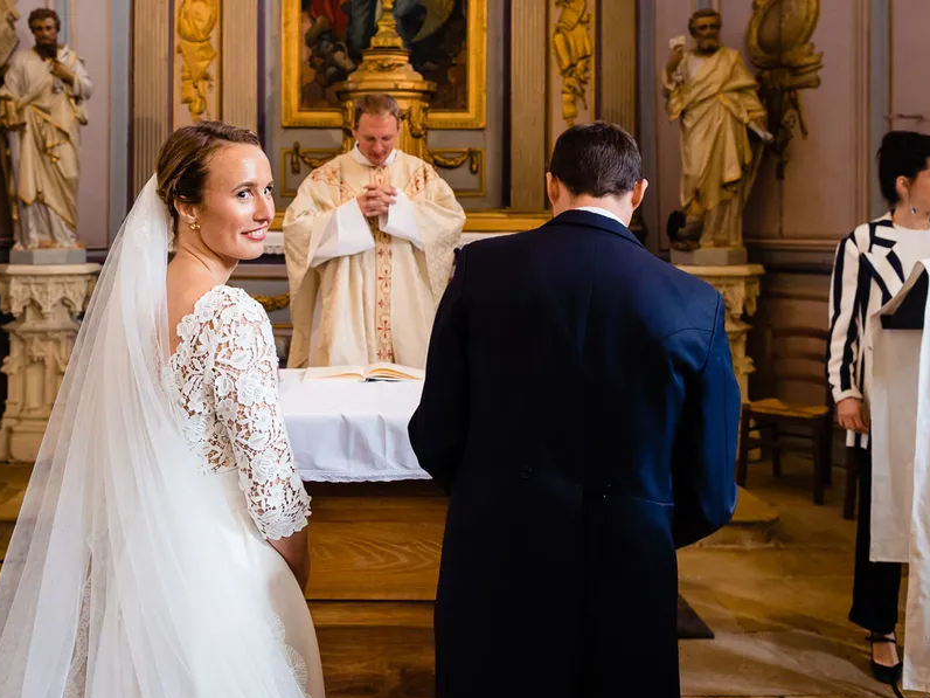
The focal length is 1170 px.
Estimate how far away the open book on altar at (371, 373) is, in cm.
366.0
